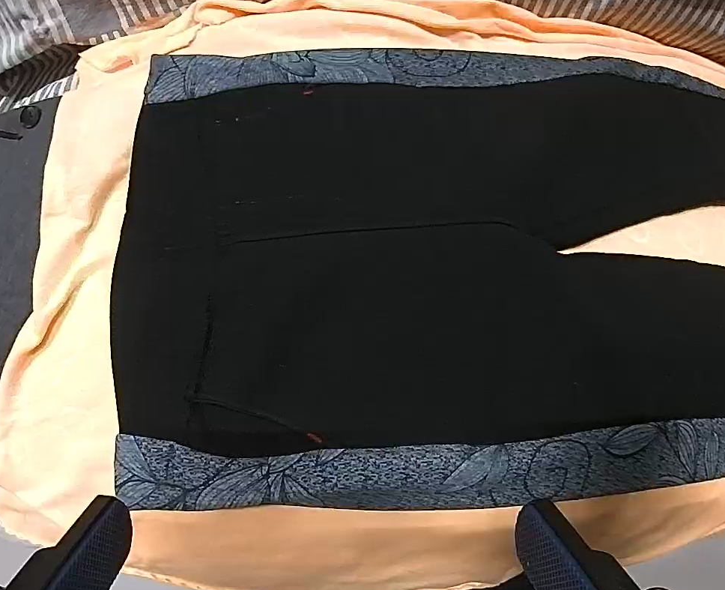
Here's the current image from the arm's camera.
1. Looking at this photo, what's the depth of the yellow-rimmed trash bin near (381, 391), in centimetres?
I don't see the yellow-rimmed trash bin anywhere in the frame.
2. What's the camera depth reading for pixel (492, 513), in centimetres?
27.2 centimetres
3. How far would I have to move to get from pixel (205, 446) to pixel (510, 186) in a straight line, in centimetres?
28.2 centimetres
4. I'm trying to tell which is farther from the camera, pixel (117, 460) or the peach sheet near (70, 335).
the peach sheet near (70, 335)
